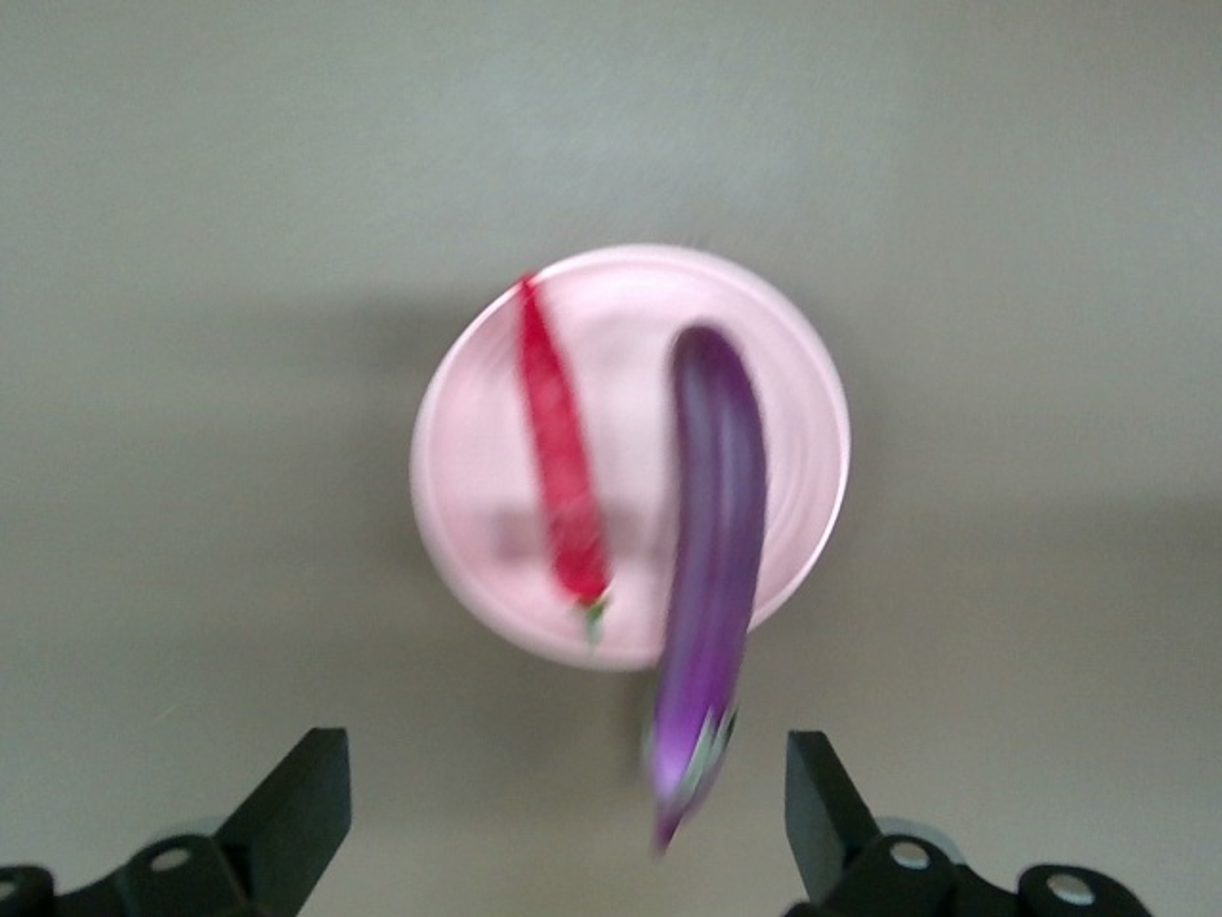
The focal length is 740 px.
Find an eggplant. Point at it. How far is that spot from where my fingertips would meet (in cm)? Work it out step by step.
Where the fingertips would meet: pixel (570, 746), depth: about 16.4 cm
Eggplant: pixel (722, 459), depth: about 30.8 cm
Forward = object depth - fingertip depth = 30.8 - 16.4 = 14.4 cm
Right of the fingertips: about 5.4 cm
Down from the fingertips: about -6.5 cm
Total distance = sqrt(forward^2 + right^2 + down^2) = sqrt(14.4^2 + 5.4^2 + (-6.5)^2) = 16.7 cm
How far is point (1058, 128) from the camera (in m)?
0.337
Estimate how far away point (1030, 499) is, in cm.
39.1
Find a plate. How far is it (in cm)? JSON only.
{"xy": [617, 304], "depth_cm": 33.4}
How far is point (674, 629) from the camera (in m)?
0.334
